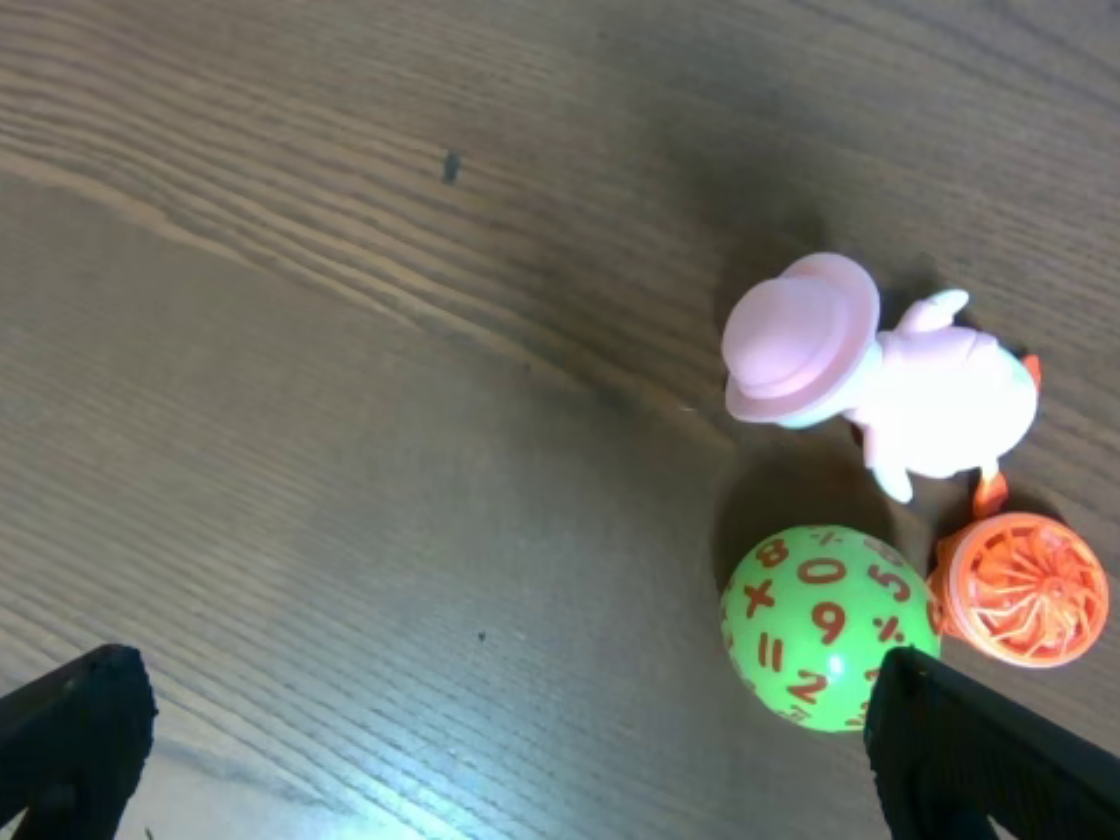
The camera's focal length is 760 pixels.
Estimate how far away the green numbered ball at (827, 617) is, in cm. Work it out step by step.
Physical size ≈ 6.2 cm
Edge pixels: (754, 689), (896, 551)
Apparent size = √((896 - 754)² + (689 - 551)²) = 198 px
Depth = focal length · physical size / apparent size = 760 · 6.2 / 198 = 23.8 cm
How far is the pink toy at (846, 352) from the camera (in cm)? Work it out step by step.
Physical size ≈ 10.3 cm
Edge pixels: (743, 299), (1017, 440)
Apparent size = √((1017 - 743)² + (440 - 299)²) = 308 px
Depth = focal length · physical size / apparent size = 760 · 10.3 / 308 = 25.4 cm
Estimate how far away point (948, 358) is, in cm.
25.8
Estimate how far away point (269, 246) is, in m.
0.329
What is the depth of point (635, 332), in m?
0.311
